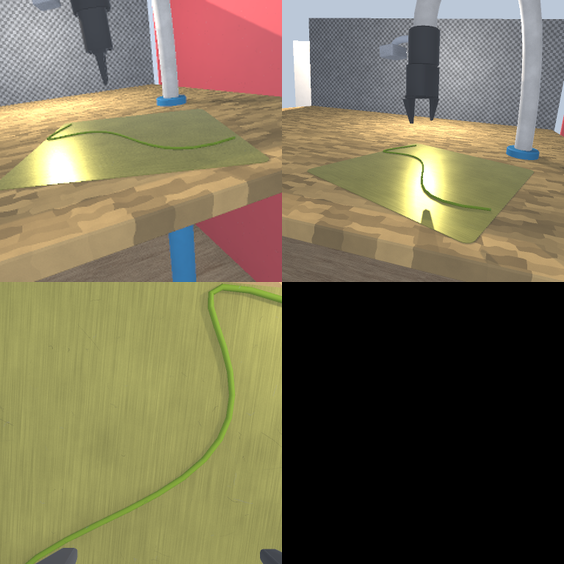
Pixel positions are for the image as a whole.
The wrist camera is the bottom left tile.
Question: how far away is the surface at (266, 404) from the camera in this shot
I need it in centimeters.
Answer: 23.1 cm

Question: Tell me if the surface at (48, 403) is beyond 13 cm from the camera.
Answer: yes

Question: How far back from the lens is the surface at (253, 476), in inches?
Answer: 9.4 in

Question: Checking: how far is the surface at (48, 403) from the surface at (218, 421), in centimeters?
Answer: 12.3 cm

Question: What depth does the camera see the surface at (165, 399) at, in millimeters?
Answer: 231 mm

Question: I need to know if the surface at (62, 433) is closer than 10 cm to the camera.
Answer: no

